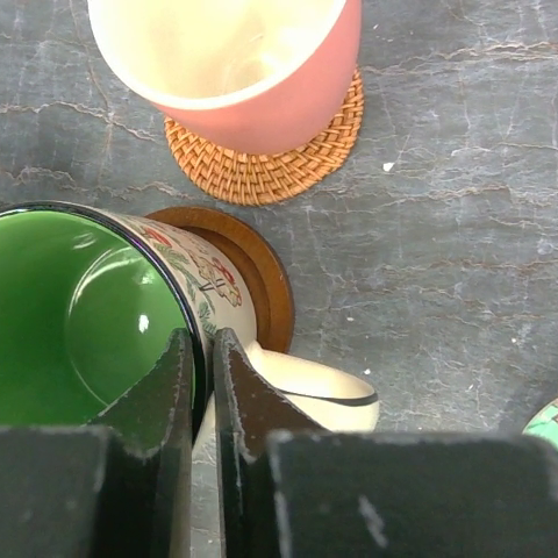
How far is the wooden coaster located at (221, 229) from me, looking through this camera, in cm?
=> approx. 25.0 centimetres
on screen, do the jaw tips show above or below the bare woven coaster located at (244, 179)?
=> below
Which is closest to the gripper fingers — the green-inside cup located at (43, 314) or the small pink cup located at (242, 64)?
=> the green-inside cup
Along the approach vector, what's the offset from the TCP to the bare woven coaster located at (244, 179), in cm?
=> approx. 11.4 centimetres
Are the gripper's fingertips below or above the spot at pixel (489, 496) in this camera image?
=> above
